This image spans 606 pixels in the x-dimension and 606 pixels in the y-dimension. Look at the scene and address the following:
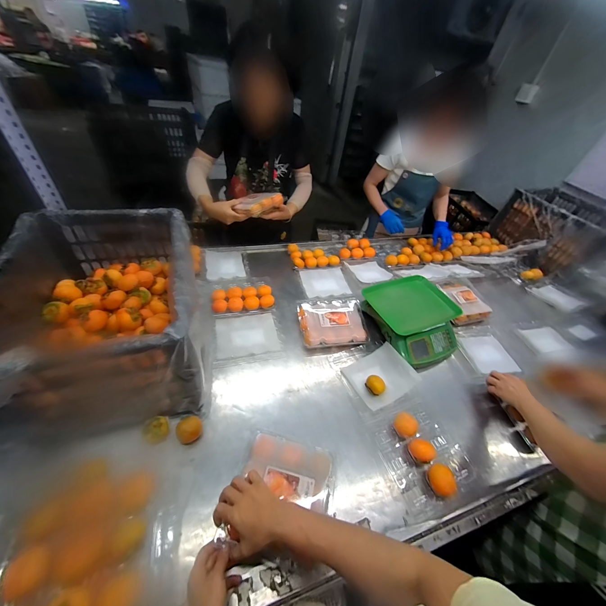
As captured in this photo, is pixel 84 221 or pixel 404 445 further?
pixel 84 221

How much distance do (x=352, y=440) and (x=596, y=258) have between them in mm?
1354

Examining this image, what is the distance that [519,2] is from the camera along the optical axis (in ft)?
5.135

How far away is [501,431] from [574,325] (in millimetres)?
664

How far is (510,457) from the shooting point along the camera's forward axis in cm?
64.8

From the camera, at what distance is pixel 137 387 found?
1.567 feet

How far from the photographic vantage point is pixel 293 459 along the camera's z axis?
547mm

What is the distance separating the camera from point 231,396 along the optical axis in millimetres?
679

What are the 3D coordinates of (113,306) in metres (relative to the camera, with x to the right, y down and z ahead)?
(-0.506, 0.010, 0.681)

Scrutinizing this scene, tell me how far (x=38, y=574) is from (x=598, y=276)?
1901mm

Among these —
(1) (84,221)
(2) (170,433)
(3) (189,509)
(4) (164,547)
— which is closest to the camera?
(4) (164,547)

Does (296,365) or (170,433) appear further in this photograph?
(296,365)

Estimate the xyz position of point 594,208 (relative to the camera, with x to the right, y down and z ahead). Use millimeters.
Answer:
(1473, -477, 1290)

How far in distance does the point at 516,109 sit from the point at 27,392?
248.6cm

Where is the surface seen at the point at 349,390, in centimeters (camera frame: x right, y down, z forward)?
(13.1, 24.8, 72.1)

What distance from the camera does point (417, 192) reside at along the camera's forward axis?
1.168m

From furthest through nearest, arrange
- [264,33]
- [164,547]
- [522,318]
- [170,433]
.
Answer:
[522,318] → [264,33] → [170,433] → [164,547]

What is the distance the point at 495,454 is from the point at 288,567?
56.3cm

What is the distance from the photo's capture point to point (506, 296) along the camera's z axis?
1.116 meters

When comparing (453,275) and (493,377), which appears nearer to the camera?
(493,377)

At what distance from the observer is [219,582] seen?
0.387 meters

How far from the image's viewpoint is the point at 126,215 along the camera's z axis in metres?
0.719

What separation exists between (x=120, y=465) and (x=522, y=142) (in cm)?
245.4
